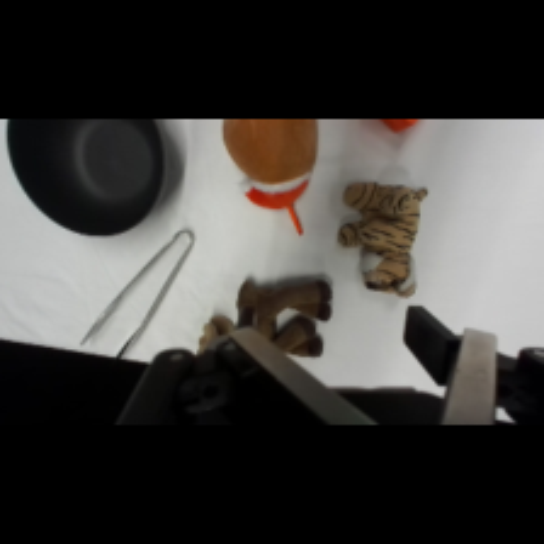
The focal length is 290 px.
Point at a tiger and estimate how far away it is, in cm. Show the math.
Location: (382, 236)
Edge pixels: (373, 286), (386, 185)
Size in the image = √((386 − 373)² + (286 − 185)²) = 102 px
True size ≈ 11.9 cm
Depth = focal length × true size ÷ size in the image = 290 × 11.9 ÷ 102 = 33.8 cm
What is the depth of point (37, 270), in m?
0.429
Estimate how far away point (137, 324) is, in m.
0.444
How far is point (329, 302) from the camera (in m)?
0.393
